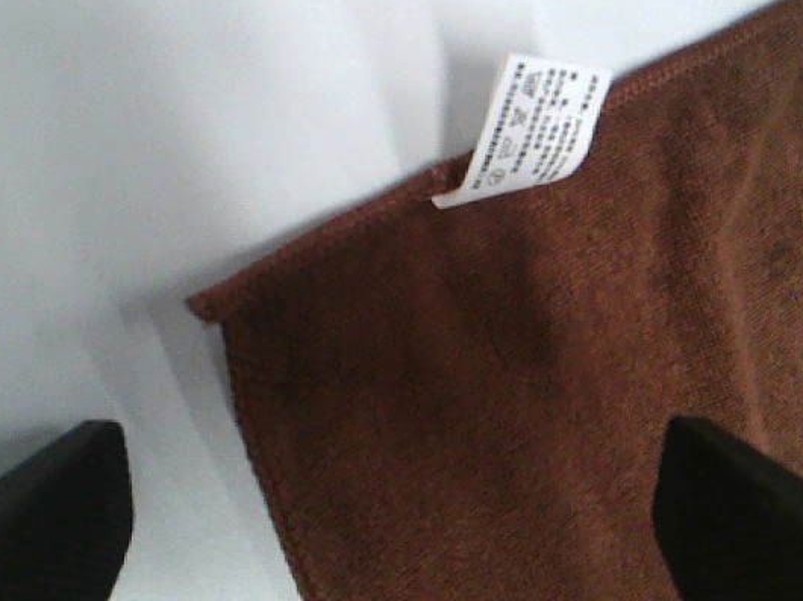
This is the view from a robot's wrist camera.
The tag is the target. How far do I shift sideways and vertically to align? A rough figure will do.
=> Right by 3 centimeters, up by 5 centimeters.
How far are the gripper fingertips from the towel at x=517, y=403? A rough figure will do.
=> 4 centimeters.
